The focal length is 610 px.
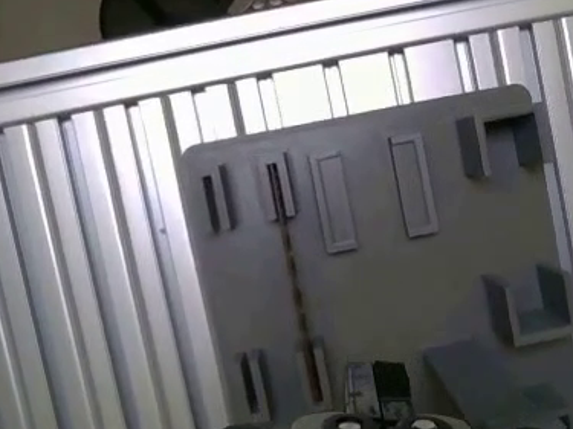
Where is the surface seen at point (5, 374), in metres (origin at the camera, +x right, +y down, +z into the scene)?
(-0.166, 0.095, 0.369)

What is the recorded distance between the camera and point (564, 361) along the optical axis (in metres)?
0.352

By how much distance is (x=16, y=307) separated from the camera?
36.7cm

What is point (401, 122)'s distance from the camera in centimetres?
34.3

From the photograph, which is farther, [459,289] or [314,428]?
[459,289]

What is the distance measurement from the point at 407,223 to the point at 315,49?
115 millimetres

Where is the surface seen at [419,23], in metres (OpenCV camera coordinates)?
(0.078, -0.112, 0.348)

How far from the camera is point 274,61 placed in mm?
352

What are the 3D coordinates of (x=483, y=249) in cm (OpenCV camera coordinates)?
(11.6, 2.1, 34.7)

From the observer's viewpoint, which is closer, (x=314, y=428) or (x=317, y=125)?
(x=314, y=428)

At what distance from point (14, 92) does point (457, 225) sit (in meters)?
0.270

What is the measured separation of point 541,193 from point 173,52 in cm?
23.1

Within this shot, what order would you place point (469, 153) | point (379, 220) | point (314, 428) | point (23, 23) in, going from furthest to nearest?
point (23, 23), point (379, 220), point (469, 153), point (314, 428)

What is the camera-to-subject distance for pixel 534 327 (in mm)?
324

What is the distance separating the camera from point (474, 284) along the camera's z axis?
0.349m

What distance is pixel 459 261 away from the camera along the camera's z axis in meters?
0.348

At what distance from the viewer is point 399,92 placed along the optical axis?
352 mm

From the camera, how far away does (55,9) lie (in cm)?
113.2

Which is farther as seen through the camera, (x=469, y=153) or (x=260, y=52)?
(x=260, y=52)

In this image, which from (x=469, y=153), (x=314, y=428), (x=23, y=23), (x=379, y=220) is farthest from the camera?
(x=23, y=23)

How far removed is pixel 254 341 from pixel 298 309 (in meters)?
0.032

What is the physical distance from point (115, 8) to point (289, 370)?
947 mm

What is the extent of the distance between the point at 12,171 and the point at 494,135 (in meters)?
0.282
